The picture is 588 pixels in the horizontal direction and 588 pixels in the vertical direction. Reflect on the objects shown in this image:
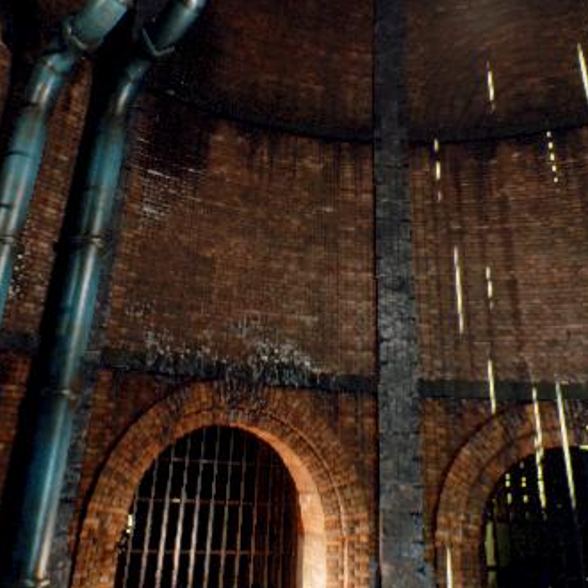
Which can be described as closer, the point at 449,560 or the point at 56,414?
the point at 56,414

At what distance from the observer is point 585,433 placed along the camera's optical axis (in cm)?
979

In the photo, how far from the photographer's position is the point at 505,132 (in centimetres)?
1125

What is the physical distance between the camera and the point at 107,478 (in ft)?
28.1

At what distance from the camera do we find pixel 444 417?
10.4m

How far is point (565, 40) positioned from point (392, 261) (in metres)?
5.75

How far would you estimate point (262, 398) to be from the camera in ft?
32.7

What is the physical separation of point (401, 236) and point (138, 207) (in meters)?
4.96

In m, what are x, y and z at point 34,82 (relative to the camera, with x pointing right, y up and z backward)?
(-3.81, 3.10, -7.81)

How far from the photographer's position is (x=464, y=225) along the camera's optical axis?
438 inches

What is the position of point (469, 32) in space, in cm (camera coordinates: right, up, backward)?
(380, 566, -1174)

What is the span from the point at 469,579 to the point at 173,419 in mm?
5202

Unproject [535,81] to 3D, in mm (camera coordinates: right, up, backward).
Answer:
(4919, 4373, -11286)

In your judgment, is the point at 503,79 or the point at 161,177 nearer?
the point at 161,177

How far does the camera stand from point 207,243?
10245 millimetres

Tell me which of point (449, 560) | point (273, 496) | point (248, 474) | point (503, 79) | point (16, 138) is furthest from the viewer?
point (248, 474)

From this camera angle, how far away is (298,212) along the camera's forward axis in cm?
1108

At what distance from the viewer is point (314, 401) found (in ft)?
33.9

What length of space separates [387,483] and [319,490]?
43.6 inches

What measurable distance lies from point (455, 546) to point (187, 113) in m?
8.64

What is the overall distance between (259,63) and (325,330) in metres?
5.69

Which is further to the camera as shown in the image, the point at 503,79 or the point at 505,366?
the point at 503,79

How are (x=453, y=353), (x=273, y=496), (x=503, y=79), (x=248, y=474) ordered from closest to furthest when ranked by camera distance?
(x=453, y=353) → (x=503, y=79) → (x=273, y=496) → (x=248, y=474)
